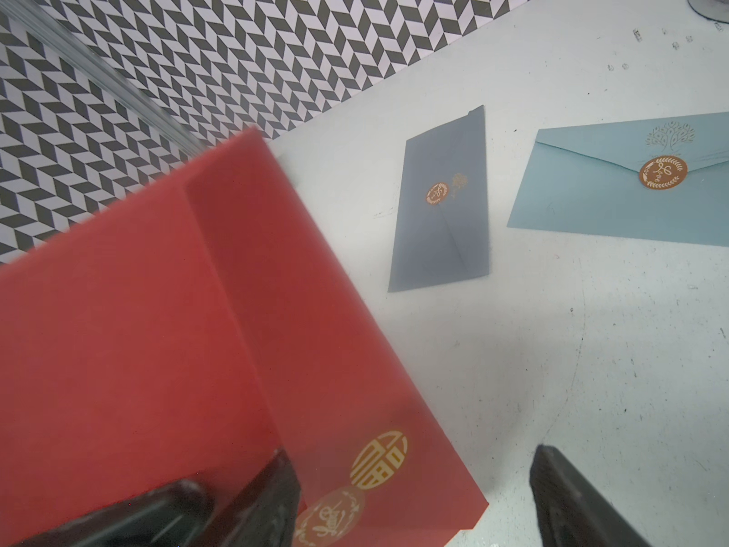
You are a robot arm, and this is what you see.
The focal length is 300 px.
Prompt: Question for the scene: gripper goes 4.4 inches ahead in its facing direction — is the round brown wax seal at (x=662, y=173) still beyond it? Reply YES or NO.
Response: YES

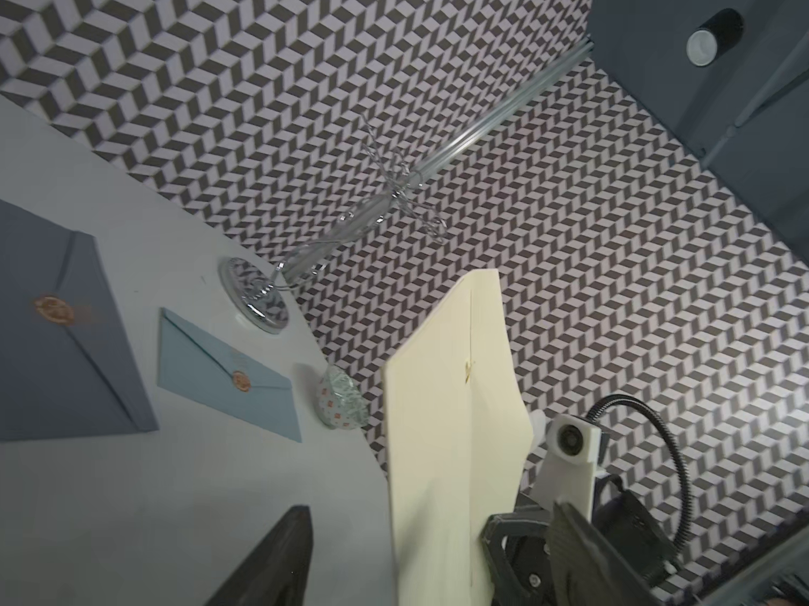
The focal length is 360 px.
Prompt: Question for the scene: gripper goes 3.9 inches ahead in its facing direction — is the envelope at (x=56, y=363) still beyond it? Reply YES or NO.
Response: YES

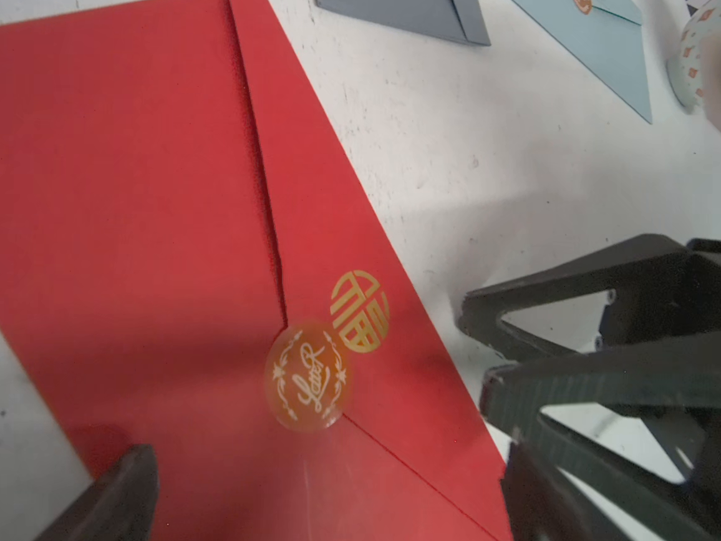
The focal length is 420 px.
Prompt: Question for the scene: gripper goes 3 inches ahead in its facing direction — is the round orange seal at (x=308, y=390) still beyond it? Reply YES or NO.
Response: NO

